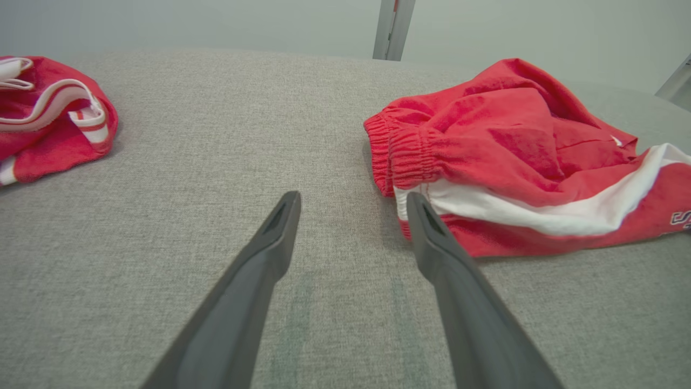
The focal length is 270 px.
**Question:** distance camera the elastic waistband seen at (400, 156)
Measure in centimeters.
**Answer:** Looks like 12.6 cm.

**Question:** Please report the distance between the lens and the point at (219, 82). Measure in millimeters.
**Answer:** It's 258 mm away.

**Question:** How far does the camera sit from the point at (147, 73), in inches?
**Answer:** It's roughly 10.3 in from the lens.

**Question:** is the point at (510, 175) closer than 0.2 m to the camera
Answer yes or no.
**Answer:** yes

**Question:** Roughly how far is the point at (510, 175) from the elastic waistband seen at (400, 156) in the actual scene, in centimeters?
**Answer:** Just about 5.3 cm.

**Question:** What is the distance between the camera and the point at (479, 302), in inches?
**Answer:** Its depth is about 2.5 in.

